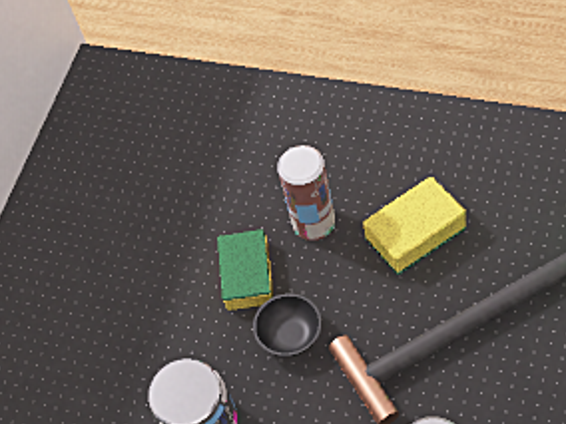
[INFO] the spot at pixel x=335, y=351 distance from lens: 1.27 meters
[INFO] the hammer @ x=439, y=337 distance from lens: 1.26 meters
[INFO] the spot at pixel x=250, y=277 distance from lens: 1.33 meters
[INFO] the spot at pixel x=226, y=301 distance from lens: 1.33 meters
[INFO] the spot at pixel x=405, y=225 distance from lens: 1.33 meters
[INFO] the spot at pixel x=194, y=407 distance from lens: 1.18 meters
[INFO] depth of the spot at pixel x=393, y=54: 2.41 meters
